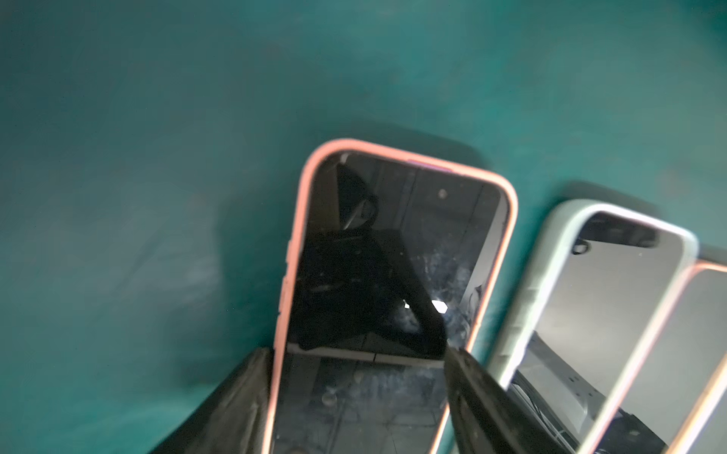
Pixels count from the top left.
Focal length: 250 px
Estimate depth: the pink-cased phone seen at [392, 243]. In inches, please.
Roughly 3.4 in.

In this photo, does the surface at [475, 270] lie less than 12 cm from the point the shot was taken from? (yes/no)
Yes

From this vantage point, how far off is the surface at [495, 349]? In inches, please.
The surface at [495, 349] sits about 4.4 in away.

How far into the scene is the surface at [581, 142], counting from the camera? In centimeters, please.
Its depth is about 9.6 cm.

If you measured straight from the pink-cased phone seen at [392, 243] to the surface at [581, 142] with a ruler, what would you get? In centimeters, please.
Just about 8.1 cm.

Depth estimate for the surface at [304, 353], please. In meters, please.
I'd estimate 0.089 m.

